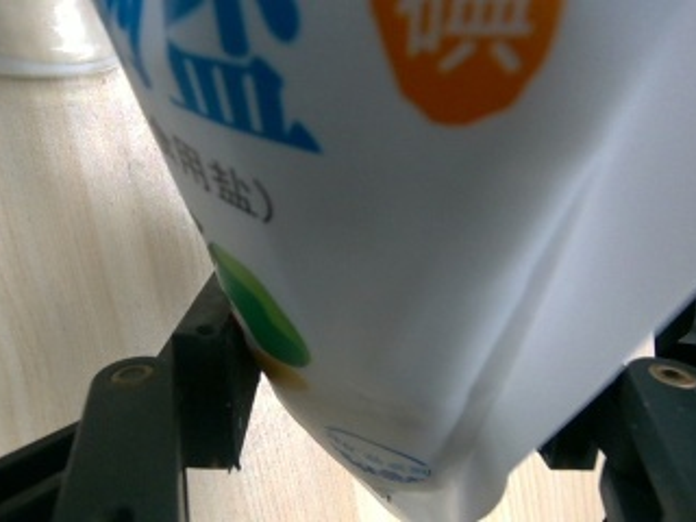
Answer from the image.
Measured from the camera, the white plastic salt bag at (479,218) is 4.7 cm away.
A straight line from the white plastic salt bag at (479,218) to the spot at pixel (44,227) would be 13.8 cm long.
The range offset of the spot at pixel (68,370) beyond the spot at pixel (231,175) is 9.3 cm.
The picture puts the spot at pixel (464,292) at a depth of 5.4 cm.
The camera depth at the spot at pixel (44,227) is 13.8 cm.
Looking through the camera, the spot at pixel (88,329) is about 14.6 cm away.
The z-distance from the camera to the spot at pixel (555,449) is 8.0 cm.
